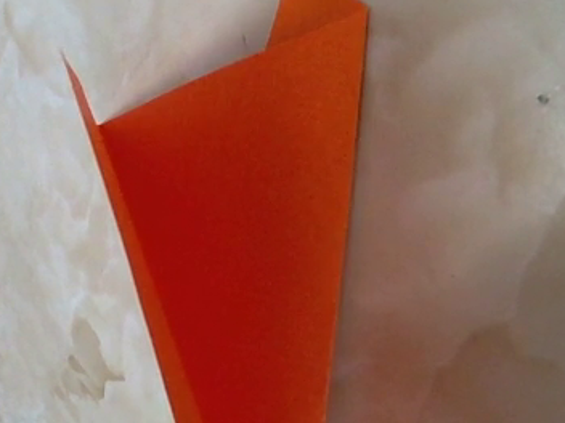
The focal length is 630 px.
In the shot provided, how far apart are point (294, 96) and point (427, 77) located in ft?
0.072

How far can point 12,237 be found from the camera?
22.6 cm

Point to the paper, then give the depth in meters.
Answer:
(249,274), 0.117 meters

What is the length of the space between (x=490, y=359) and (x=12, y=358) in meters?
0.257

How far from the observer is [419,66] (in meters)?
0.086

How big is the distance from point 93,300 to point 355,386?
0.103 metres

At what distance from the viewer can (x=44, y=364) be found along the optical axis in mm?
252

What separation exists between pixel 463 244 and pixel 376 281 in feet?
0.058

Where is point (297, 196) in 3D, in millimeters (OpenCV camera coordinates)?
(2, -2, 106)

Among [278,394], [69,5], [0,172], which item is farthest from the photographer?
[0,172]

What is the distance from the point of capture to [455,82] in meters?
0.083

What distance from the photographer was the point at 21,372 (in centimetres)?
28.4

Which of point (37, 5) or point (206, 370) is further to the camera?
point (37, 5)

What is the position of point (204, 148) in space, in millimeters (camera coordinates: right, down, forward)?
(-14, -11, 115)

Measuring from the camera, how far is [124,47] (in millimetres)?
132

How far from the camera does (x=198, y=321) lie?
0.127 meters

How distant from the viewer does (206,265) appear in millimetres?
122

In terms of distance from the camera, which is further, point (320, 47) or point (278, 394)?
point (278, 394)
